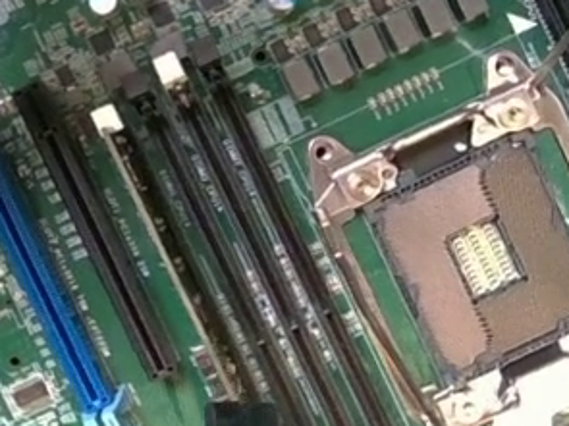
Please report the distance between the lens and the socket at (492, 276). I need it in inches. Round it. It's 9 in away.
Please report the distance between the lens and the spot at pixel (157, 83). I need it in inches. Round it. It's 8 in away.
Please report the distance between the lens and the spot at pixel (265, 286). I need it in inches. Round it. It's 9 in away.
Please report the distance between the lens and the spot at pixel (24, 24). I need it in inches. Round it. It's 8 in away.
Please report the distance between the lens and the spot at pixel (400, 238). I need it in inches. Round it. It's 9 in away.
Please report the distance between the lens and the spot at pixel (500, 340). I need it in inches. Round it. It's 9 in away.
